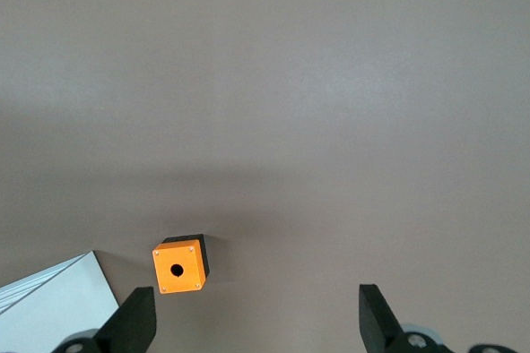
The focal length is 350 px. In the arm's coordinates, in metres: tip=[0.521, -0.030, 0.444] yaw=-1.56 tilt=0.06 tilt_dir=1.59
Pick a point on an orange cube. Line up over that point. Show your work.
Orange cube: at (180, 265)
Spot straight below the gripper: (286, 168)
Error right in the image ≈ -0.175 m
Error up in the image ≈ -0.152 m
Image right, in the arm's axes = (cos(yaw), sin(yaw)) = (cos(-1.56), sin(-1.56)) = (0.011, -1.000)
Image up, in the arm's axes = (-sin(yaw), cos(yaw)) = (1.000, 0.011)
Move = error right × image right + error up × image up = -0.175 × (0.011, -1.000) + (-0.152) × (1.000, 0.011) = (-0.154, 0.173) m
Target = tip + move = (0.521, -0.030) + (-0.154, 0.173) = (0.367, 0.143) m
Length of the move = √((-0.154)² + 0.173²) = 0.232 m
Already lined up (within 0.02 m)? 0.232 ≥ 0.02, so no
